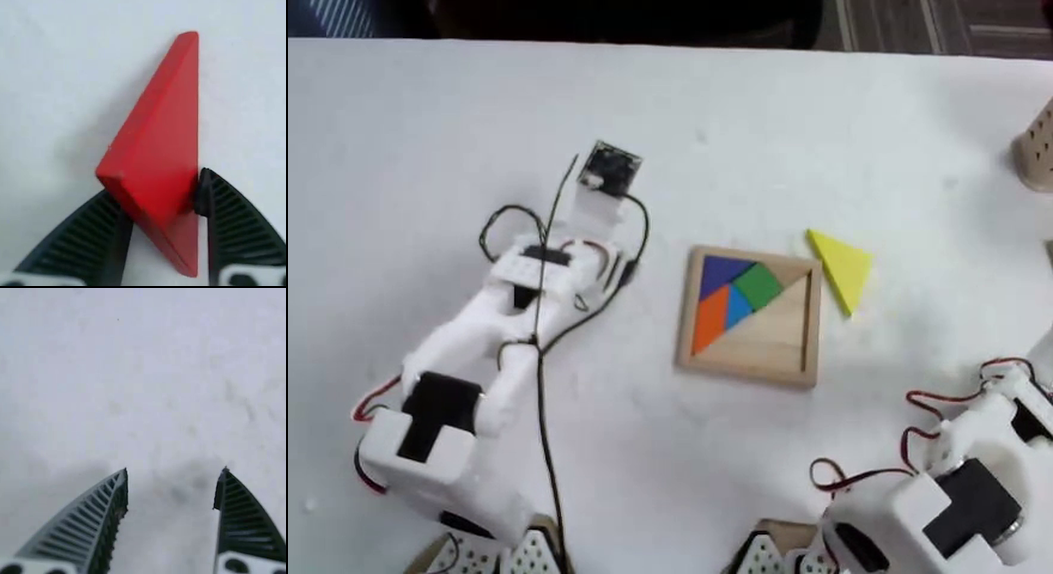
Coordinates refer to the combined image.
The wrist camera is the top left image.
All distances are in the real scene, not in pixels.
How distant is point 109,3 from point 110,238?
8.9 cm

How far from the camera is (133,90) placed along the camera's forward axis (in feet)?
0.411

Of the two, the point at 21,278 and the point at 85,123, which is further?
the point at 85,123

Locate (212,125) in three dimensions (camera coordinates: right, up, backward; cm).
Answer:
(2.8, 0.7, -12.3)

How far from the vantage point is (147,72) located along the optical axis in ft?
0.410

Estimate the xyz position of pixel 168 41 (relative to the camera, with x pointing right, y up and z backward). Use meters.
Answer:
(0.010, 0.040, -0.125)

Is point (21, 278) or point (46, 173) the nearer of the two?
point (21, 278)

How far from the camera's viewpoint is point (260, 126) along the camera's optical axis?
0.402ft

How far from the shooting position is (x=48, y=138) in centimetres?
12.7

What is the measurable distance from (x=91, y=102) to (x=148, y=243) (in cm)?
6.1

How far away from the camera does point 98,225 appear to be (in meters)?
0.100

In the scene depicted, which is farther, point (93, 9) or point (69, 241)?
point (93, 9)

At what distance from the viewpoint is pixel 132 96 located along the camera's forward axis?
125 mm

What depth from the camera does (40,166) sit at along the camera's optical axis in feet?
0.416

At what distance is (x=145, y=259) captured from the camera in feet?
0.412

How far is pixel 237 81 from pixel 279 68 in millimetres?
17

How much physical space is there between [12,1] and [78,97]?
0.045 metres
